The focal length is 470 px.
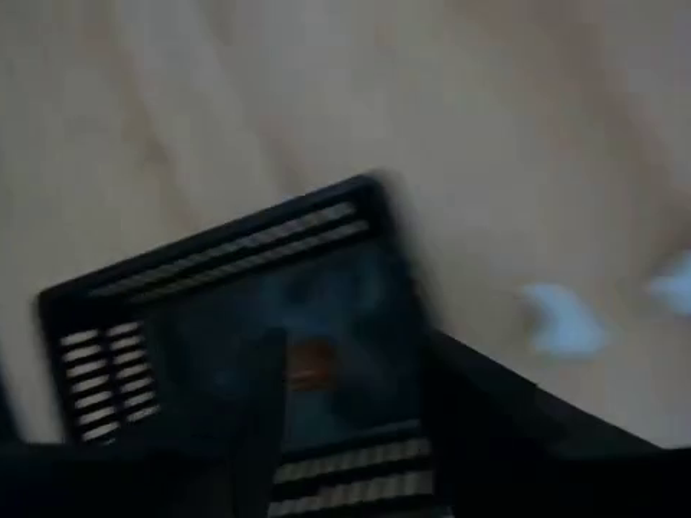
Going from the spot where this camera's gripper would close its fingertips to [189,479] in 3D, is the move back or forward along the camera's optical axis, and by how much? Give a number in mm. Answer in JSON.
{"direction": "back", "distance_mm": 70}

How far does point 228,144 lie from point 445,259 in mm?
114

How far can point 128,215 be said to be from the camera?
0.231 m

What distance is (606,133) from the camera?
188mm

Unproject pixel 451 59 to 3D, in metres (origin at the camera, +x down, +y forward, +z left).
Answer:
(-0.084, 0.201, -0.044)

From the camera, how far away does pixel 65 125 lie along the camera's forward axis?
24.1cm

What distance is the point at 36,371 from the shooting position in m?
0.240

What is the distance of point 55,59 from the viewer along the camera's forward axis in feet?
0.798

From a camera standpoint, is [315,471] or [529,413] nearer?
[529,413]

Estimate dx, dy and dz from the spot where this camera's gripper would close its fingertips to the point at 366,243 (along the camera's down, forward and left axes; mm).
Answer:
(-25, 95, -6)

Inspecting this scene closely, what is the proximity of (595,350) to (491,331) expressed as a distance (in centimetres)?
3.8

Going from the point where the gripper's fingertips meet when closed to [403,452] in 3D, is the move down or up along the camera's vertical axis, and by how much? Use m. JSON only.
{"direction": "down", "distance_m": 0.059}

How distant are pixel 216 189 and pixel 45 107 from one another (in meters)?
0.116

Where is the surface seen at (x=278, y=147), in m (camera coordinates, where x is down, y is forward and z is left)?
(-0.052, 0.216, 0.031)

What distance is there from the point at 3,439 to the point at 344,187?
24.0 centimetres

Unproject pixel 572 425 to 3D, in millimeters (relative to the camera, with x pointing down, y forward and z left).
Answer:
(22, 64, -30)

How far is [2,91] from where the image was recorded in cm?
25.0

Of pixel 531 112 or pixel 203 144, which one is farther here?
pixel 203 144

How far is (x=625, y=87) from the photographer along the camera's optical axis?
0.615ft

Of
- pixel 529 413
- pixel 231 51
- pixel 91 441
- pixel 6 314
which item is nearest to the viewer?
pixel 529 413

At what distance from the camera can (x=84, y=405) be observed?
0.185m

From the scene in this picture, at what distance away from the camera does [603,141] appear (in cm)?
18.8

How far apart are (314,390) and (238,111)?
135mm

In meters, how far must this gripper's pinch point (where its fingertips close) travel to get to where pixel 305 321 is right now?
0.102

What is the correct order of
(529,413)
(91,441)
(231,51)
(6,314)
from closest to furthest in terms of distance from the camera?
(529,413), (91,441), (231,51), (6,314)

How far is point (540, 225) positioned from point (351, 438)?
11.7cm

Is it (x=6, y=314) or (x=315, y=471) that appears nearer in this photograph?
(x=315, y=471)
